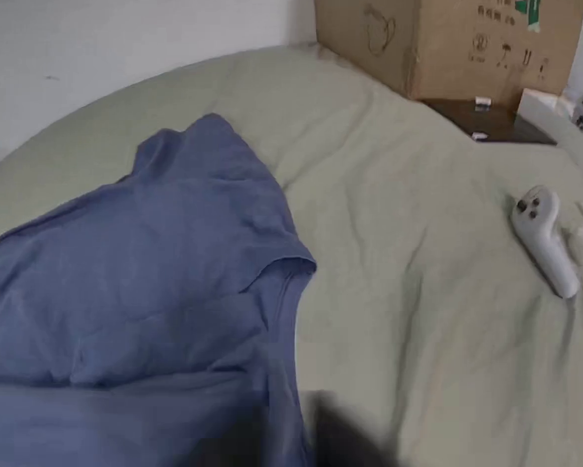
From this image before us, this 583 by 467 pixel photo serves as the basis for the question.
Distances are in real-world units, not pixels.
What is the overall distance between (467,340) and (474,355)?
0.55 inches

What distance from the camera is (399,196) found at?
29.4cm

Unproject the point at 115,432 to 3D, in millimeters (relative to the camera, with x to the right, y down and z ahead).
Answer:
(-124, 133, 136)

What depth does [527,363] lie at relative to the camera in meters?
0.164

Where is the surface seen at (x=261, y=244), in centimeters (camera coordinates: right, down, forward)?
(-2.5, 0.9, 23.2)

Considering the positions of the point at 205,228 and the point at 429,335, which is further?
the point at 205,228

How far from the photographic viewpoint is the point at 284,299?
0.209 meters

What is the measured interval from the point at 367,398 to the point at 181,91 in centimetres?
71.4

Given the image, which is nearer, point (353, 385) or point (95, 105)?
point (353, 385)

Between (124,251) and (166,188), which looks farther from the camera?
(166,188)

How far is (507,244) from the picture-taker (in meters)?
0.246

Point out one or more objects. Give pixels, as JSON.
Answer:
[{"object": "white handheld controller", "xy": [540, 240]}]

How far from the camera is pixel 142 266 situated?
22.1cm

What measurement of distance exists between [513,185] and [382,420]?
1.146 feet

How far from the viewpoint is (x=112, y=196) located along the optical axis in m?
0.279

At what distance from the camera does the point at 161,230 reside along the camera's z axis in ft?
0.796

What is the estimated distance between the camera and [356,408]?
6.41 inches

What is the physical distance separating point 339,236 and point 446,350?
0.137 metres
